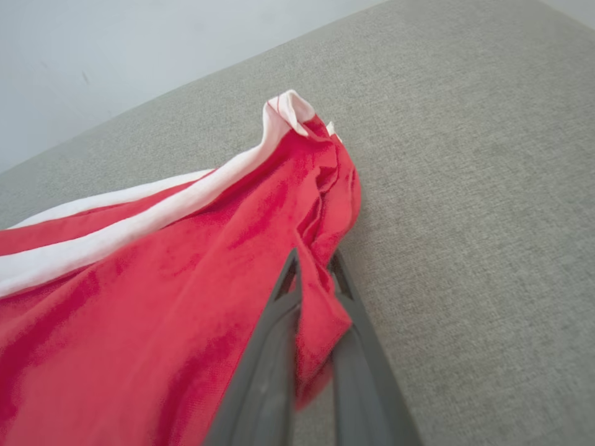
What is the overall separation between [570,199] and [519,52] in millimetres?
128

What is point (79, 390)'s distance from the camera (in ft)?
0.437

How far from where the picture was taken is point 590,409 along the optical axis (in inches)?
3.48

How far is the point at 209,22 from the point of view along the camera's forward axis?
1.382 ft

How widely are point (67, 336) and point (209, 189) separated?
0.096 meters

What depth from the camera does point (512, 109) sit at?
6.46 inches

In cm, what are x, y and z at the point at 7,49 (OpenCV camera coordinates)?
(-37.9, -22.7, 40.4)

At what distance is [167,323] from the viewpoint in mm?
134

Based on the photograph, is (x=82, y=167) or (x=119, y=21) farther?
(x=119, y=21)

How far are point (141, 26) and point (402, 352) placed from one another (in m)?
0.496

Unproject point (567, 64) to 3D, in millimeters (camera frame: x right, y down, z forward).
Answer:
(172, -102, 174)

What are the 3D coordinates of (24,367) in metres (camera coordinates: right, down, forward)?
(-0.128, 0.068, 0.147)

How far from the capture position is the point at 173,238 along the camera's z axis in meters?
0.164

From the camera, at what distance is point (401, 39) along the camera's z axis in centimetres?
23.8

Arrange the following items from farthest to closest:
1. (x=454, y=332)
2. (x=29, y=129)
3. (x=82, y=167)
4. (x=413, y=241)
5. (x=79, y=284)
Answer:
(x=29, y=129)
(x=82, y=167)
(x=79, y=284)
(x=413, y=241)
(x=454, y=332)

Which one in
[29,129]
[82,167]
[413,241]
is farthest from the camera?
[29,129]

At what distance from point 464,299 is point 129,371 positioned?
0.141 m

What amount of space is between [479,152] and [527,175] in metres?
0.026

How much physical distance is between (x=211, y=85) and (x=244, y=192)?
172 mm

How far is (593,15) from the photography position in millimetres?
487

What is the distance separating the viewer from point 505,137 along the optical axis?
15.5cm

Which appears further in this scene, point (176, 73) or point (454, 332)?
point (176, 73)

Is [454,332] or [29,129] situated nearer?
[454,332]
